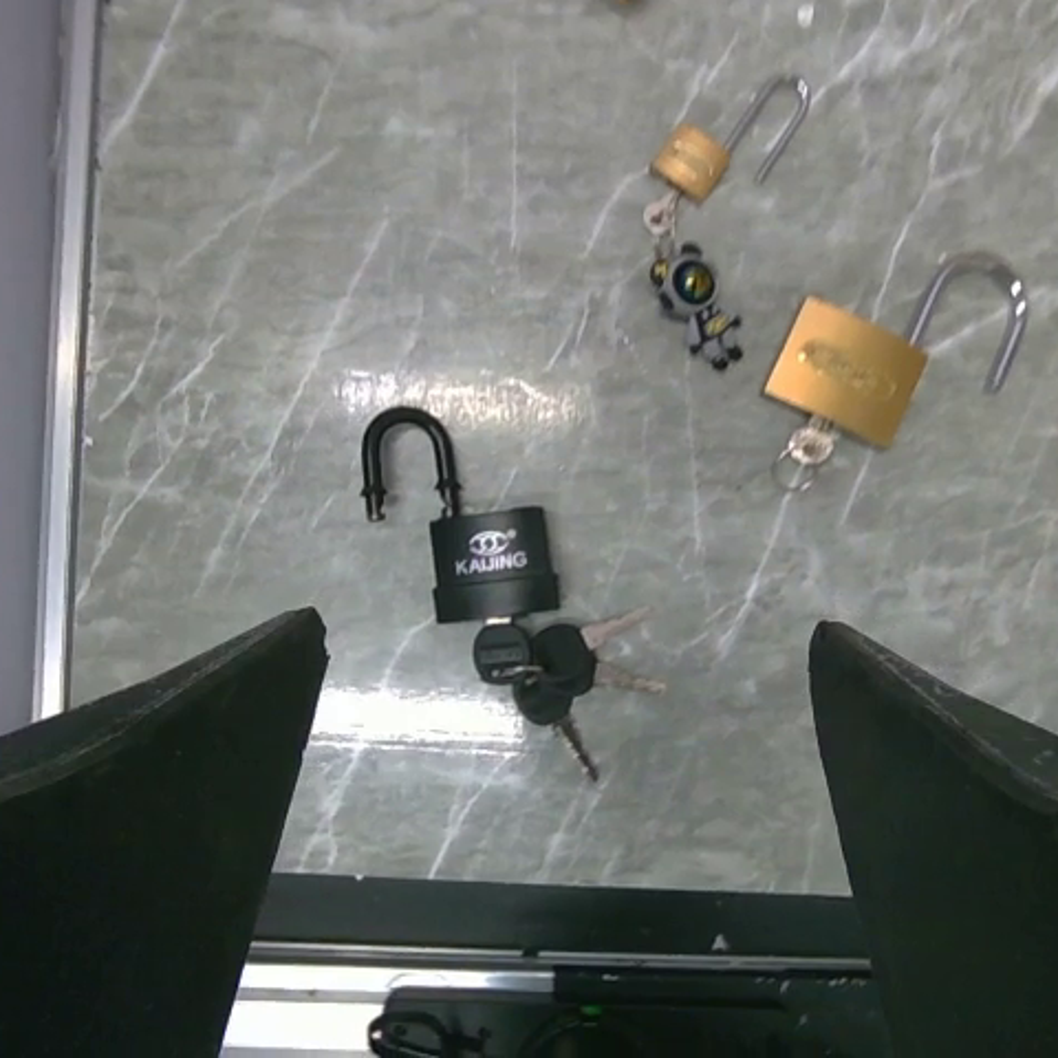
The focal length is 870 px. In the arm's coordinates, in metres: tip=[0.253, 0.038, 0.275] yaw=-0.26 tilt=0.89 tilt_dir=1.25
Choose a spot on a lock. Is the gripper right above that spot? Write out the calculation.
Lock: pixel (486, 560)
Spot straight below the gripper: (546, 578)
Offset right in the image ≈ -0.028 m
Offset up in the image ≈ 0.007 m
Image right, in the arm's axes = (cos(yaw), sin(yaw)) = (cos(-0.26), sin(-0.26)) = (0.966, -0.257)
Image up, in the arm's axes = (-sin(yaw), cos(yaw)) = (0.257, 0.966)
Move = offset right × image right + offset up × image up = -0.028 × (0.966, -0.257) + 0.007 × (0.257, 0.966) = (-0.025, 0.014) m
Goal = tip + move = (0.253, 0.038) + (-0.025, 0.014) = (0.228, 0.052) m
Length of the move = √((-0.025)² + 0.014²) = 0.029 m
Lined up (within 0.02 m)? 0.029 ≥ 0.02, so no
